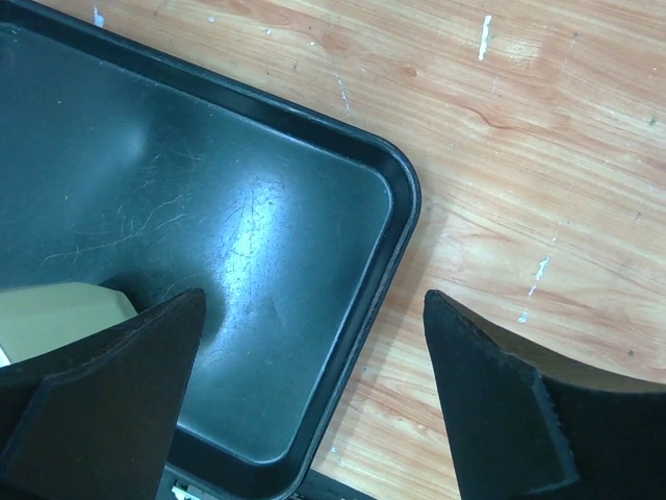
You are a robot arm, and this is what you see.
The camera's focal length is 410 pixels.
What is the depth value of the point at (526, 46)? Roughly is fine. Around 0.24 meters.
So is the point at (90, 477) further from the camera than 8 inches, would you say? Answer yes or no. no
